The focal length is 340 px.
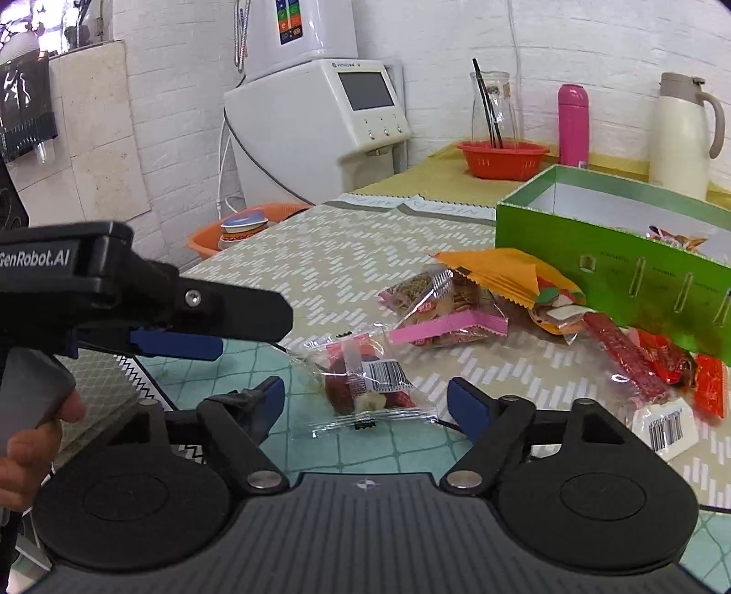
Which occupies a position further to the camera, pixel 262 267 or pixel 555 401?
pixel 262 267

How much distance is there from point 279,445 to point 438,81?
803 mm

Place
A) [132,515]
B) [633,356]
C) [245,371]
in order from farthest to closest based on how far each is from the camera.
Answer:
[245,371]
[633,356]
[132,515]

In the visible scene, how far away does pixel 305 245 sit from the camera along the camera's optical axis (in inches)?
14.96

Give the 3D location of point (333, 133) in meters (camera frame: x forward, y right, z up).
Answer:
(0.643, -0.069, 0.336)

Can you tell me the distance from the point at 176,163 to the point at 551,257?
3.155ft

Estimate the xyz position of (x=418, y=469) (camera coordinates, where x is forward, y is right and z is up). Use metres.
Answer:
(0.138, 0.023, -0.077)

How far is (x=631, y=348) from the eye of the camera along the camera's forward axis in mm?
147

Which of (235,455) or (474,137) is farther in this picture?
(474,137)

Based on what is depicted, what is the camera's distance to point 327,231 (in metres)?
0.408

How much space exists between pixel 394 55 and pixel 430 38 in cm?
10.9

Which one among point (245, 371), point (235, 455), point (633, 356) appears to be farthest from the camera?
point (245, 371)

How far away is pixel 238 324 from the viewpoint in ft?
0.349

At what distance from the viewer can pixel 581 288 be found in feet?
0.665

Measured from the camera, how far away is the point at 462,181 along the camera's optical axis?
1.866ft

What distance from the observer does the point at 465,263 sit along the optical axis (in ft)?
0.618

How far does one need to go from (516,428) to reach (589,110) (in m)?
0.726

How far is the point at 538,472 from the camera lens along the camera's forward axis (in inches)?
2.14

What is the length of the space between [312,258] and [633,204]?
1.215ft

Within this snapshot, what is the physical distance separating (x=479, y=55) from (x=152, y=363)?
31.48 inches

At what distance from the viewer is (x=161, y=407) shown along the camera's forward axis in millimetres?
79

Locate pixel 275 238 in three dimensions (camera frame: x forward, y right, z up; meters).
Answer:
(0.411, -0.115, 0.073)

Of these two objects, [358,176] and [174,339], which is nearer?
[174,339]
